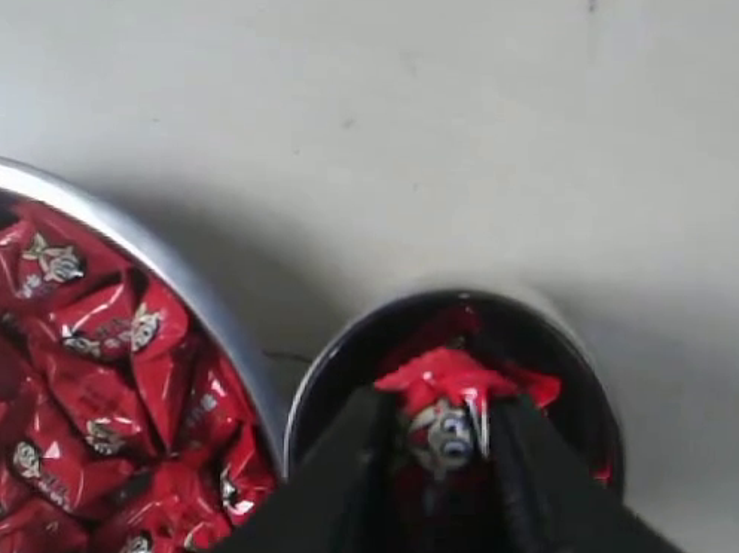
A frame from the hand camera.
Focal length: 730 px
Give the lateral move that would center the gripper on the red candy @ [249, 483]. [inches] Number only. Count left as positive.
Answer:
2.0
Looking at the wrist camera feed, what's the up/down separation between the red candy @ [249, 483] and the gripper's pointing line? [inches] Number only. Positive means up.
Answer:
-2.3
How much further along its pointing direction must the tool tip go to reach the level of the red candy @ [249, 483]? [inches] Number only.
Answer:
2.5
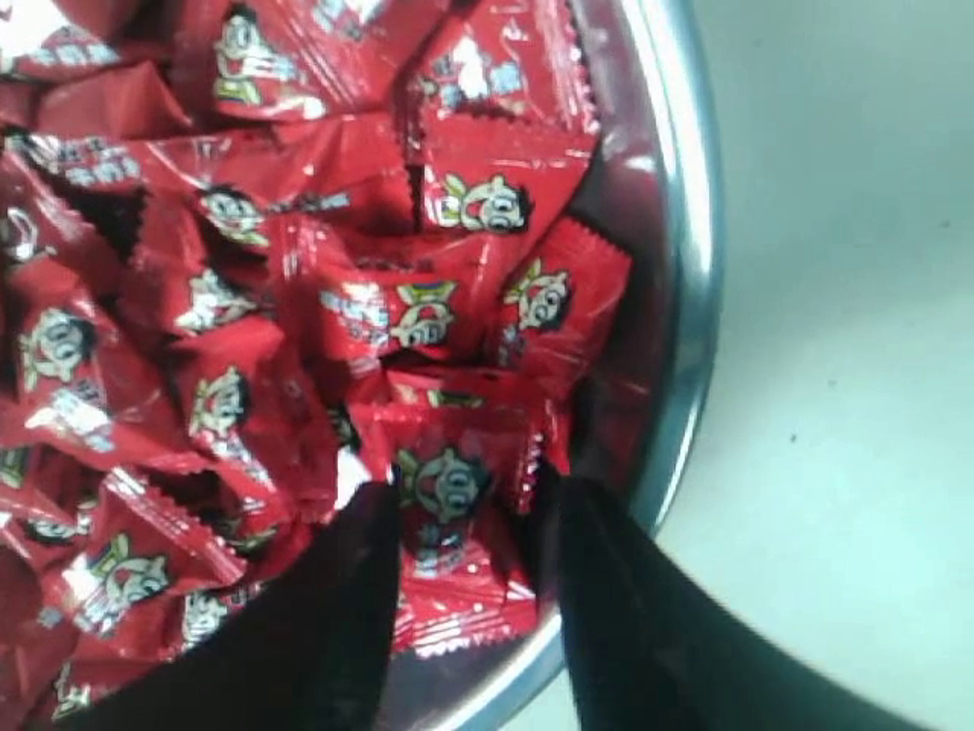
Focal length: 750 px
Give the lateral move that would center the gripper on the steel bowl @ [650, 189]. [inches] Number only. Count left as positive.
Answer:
-1.1
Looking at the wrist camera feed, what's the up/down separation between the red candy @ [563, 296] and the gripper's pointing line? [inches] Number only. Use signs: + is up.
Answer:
1.2
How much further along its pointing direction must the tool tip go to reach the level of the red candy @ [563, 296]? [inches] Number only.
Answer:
1.0
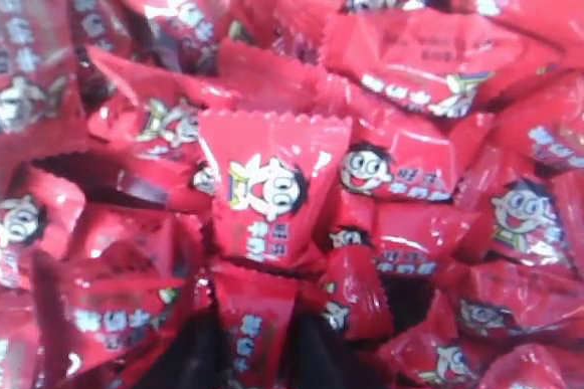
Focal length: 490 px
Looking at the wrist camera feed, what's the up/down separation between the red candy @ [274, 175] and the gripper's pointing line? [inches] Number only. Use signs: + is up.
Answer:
1.8
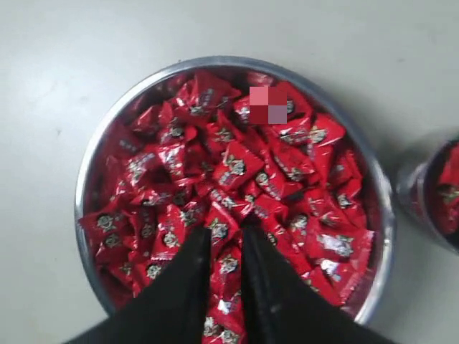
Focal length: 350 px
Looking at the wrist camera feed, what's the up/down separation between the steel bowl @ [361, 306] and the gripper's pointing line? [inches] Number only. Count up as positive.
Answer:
-3.8
